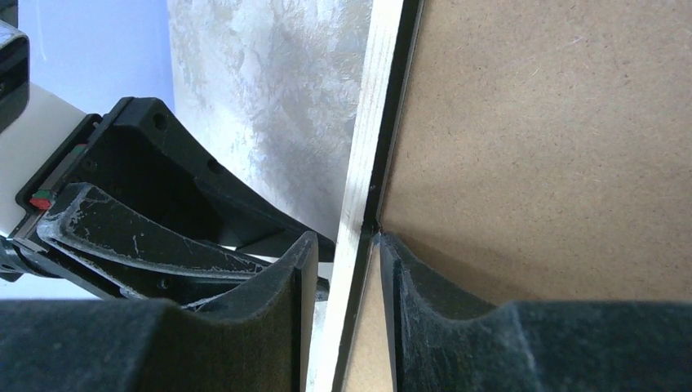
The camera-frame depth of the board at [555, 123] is 9.8cm.
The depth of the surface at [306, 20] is 18.7cm.
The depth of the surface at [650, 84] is 8.1cm.
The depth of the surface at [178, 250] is 14.9cm.
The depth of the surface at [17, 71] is 11.7cm.
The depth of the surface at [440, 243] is 13.6cm.
